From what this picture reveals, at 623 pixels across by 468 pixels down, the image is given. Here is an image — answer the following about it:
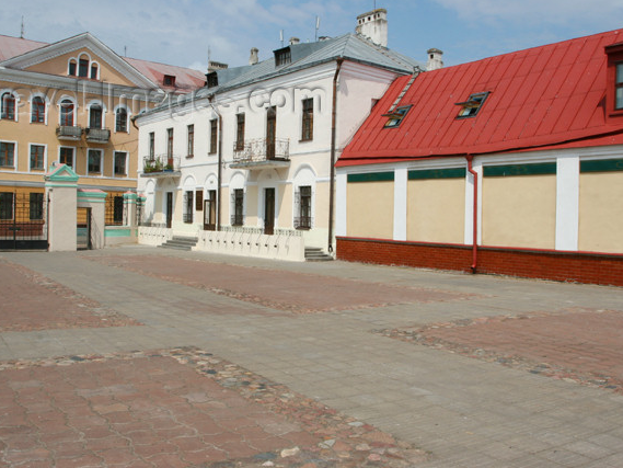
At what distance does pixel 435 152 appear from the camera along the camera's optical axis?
61.7 ft

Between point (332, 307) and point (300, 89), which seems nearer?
point (332, 307)

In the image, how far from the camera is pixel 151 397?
5.07 m

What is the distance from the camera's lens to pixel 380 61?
24128 millimetres

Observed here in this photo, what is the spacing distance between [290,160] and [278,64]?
569 cm

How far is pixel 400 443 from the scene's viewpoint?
4244 millimetres

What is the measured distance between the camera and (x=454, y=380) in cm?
591

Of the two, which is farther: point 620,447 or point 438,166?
point 438,166

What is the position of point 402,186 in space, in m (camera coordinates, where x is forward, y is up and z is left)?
(19.95, 1.57, -3.03)

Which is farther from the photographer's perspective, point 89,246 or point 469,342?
point 89,246

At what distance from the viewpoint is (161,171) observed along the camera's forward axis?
33.2 metres

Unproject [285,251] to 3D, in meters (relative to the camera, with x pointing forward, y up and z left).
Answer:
(22.33, -0.66, 0.99)

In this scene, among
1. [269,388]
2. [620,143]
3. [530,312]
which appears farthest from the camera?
[620,143]

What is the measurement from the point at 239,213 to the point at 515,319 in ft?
66.0

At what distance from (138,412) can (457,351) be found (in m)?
4.03

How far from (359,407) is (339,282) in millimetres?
10059

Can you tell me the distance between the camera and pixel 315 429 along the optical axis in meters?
4.45

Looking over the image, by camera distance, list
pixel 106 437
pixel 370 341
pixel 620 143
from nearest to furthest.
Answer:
pixel 106 437 → pixel 370 341 → pixel 620 143

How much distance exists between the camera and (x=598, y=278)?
49.4ft

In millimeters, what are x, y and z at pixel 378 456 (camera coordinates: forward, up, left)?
(3993, -1493, -448)

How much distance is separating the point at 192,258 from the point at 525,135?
12.6m

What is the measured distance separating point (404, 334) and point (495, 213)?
1023 centimetres

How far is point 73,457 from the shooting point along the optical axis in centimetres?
377
